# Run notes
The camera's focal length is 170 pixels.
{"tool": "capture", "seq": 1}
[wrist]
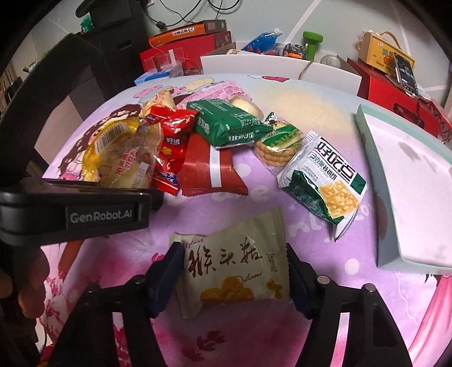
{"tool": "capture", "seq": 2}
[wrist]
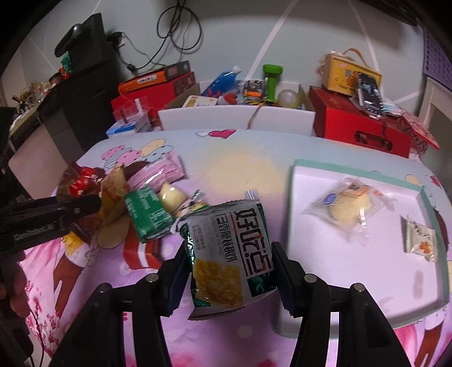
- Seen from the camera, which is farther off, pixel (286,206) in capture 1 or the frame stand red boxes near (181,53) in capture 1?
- The frame stand red boxes near (181,53) in capture 1
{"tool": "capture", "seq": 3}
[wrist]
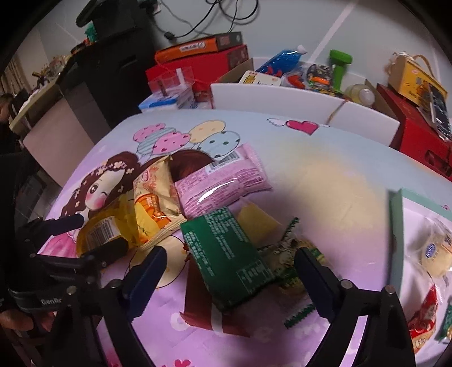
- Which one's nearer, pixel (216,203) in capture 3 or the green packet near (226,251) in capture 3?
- The green packet near (226,251) in capture 3
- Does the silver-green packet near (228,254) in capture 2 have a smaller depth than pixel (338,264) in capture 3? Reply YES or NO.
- YES
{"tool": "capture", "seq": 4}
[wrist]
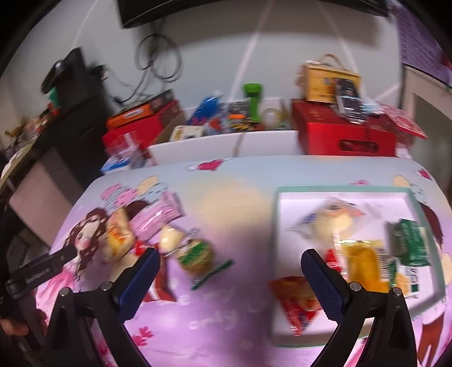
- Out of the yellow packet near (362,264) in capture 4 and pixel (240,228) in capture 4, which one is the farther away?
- Pixel (240,228) in capture 4
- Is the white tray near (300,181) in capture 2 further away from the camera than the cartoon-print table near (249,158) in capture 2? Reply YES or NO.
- NO
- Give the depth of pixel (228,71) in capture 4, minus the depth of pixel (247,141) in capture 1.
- 38.2 centimeters
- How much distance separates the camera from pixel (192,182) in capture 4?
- 36.0 centimeters
